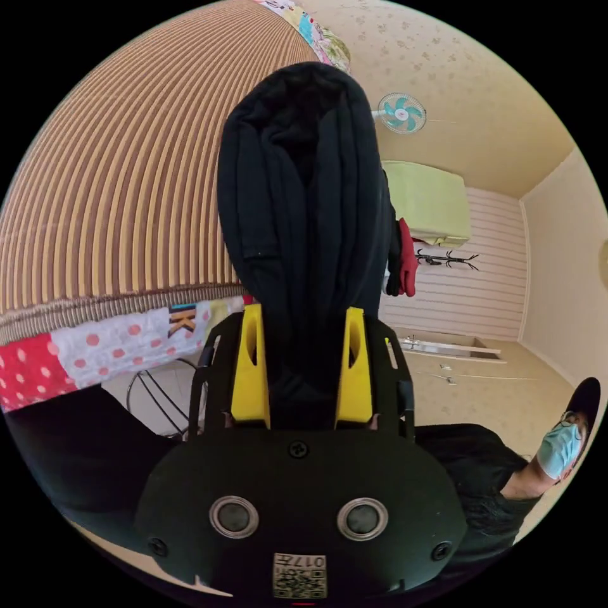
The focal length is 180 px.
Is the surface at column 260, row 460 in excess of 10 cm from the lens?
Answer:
No
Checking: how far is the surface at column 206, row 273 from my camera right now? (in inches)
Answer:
4.6 in
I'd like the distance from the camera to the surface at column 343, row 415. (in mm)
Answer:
62 mm
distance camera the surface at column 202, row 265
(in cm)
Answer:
11.4 cm
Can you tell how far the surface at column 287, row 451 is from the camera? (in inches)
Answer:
1.8 in
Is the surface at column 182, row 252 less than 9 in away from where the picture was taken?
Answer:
Yes
